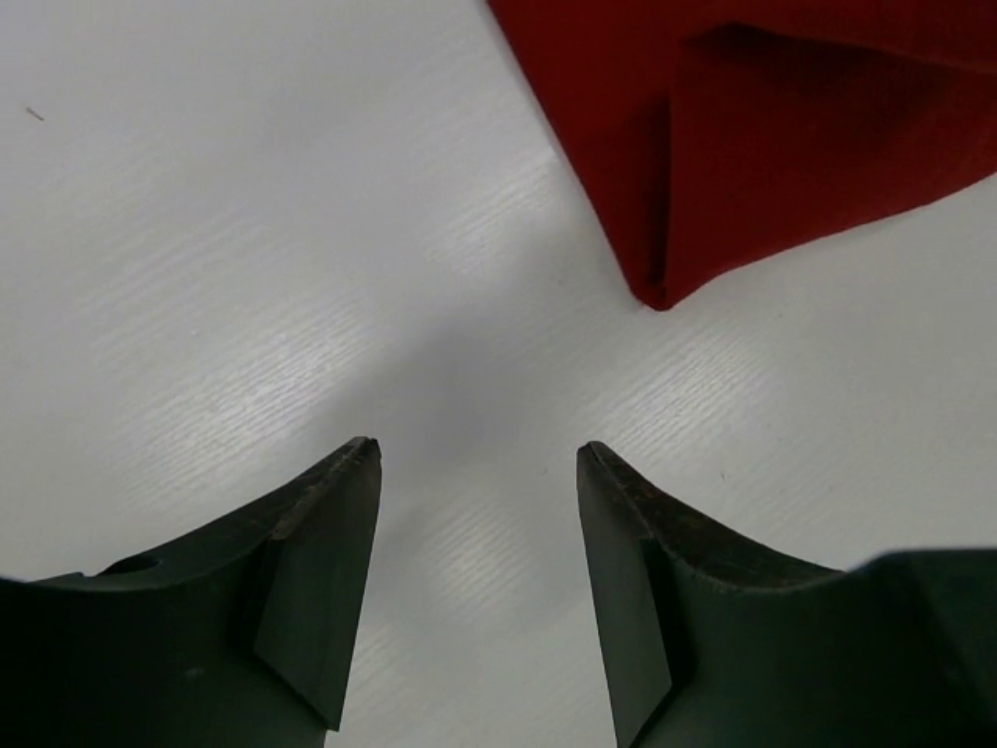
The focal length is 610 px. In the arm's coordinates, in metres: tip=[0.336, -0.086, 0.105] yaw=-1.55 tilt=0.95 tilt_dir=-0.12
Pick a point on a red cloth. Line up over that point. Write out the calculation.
Red cloth: at (732, 131)
Where the gripper would land: (445, 435)
Error right in the image ~ 0.125 m
Error up in the image ~ 0.129 m
Image right, in the arm's axes = (cos(yaw), sin(yaw)) = (cos(-1.55), sin(-1.55)) = (0.021, -1.000)
Image up, in the arm's axes = (-sin(yaw), cos(yaw)) = (1.000, 0.021)
Move = error right * image right + error up * image up = 0.125 * (0.021, -1.000) + 0.129 * (1.000, 0.021) = (0.132, -0.122) m
Goal = tip + move = (0.336, -0.086) + (0.132, -0.122) = (0.468, -0.208) m
Distance to move = sqrt(0.132**2 + (-0.122)**2) = 0.180 m
Lined up to begin with (within 0.02 m)? 0.180 >= 0.02, so no
